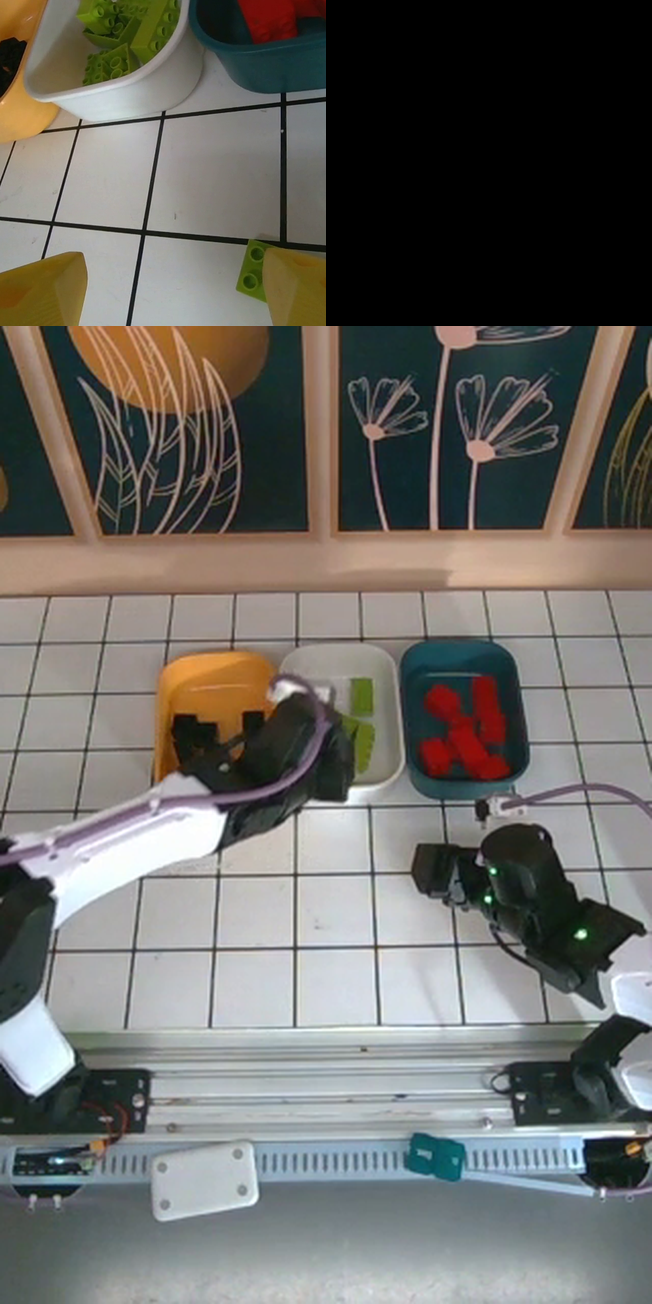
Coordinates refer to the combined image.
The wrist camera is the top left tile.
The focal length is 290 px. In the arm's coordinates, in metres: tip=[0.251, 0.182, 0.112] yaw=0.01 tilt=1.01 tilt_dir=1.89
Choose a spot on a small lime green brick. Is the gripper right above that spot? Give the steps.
Small lime green brick: at (252, 270)
Spot straight below the gripper: (242, 283)
Error right in the picture ~ 0.007 m
Error up in the picture ~ 0.007 m
Picture right, in the arm's axes = (cos(yaw), sin(yaw)) = (cos(0.01), sin(0.01)) = (1.000, 0.010)
Picture up, in the arm's axes = (-sin(yaw), cos(yaw)) = (-0.010, 1.000)
Move = error right * picture right + error up * picture up = 0.007 * (1.000, 0.010) + 0.007 * (-0.010, 1.000) = (0.007, 0.007) m
New position = tip + move = (0.251, 0.182) + (0.007, 0.007) = (0.258, 0.189) m
Length of the move = sqrt(0.007**2 + 0.007**2) = 0.010 m
Lined up (within 0.02 m)? 0.010 < 0.02, so yes
